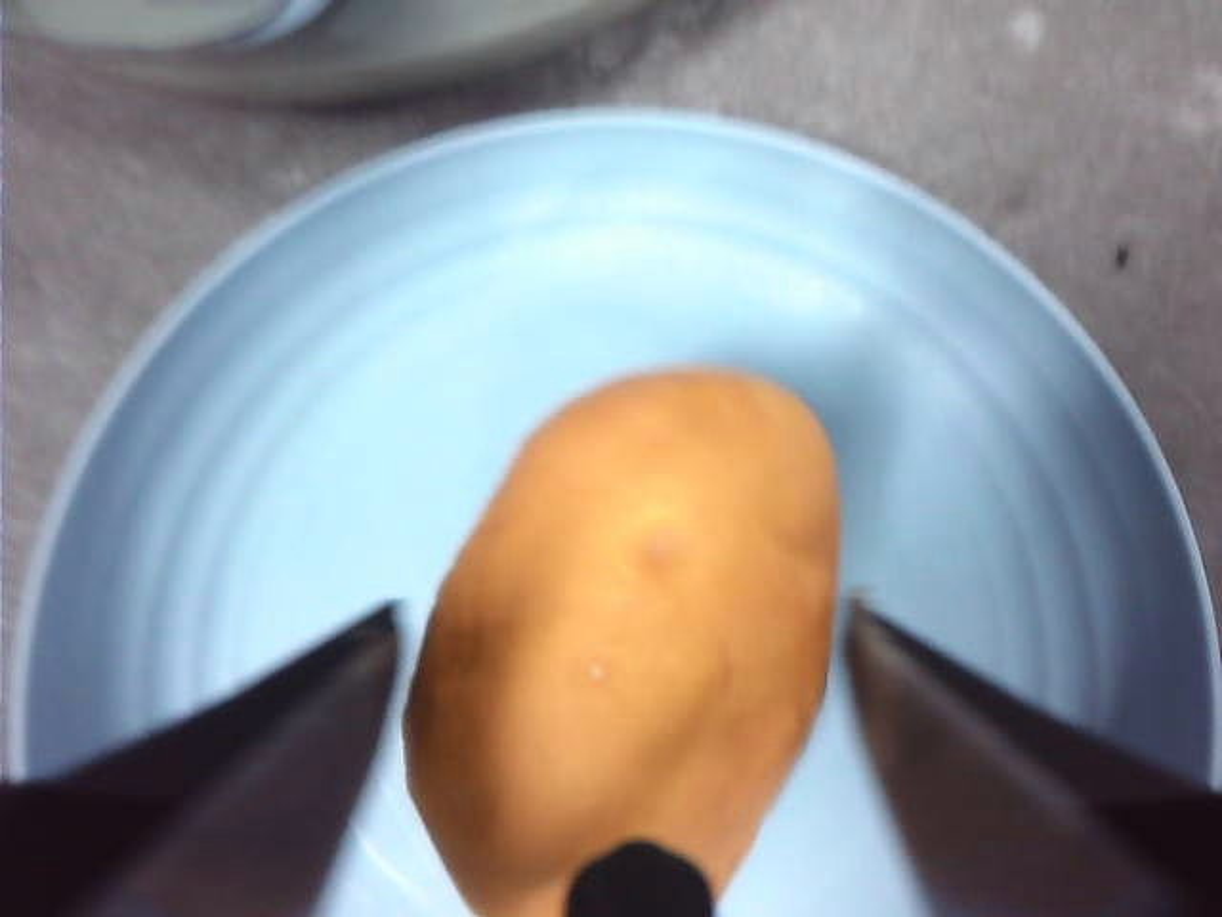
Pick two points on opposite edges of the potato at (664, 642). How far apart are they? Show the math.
Actual size ≈ 5.5 cm
Opposite edges: (424, 642), (831, 642)
Apparent size = 831 - 424 = 407 px
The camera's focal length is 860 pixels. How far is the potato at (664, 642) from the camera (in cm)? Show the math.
Depth = focal length × actual size / apparent size = 860 × 5.5 / 407 = 11.6 cm
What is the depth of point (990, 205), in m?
0.182
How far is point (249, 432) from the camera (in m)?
0.169
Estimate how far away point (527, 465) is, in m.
0.128
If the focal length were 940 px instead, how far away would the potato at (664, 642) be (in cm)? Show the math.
Depth = focal length × actual size / apparent size = 940 × 5.5 / 407 = 12.7 cm
